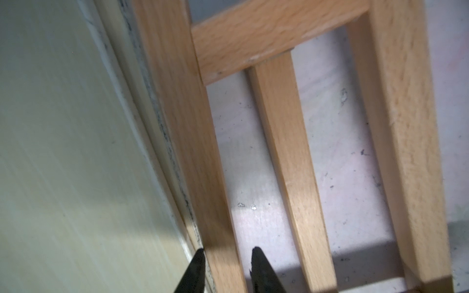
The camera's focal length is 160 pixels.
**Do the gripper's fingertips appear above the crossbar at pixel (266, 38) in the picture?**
No.

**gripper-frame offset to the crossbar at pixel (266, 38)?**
It's 15 millimeters right, 98 millimeters up and 18 millimeters forward in the gripper's frame.

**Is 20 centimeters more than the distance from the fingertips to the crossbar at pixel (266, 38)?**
Yes

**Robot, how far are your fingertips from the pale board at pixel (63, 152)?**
The gap is 105 millimeters.

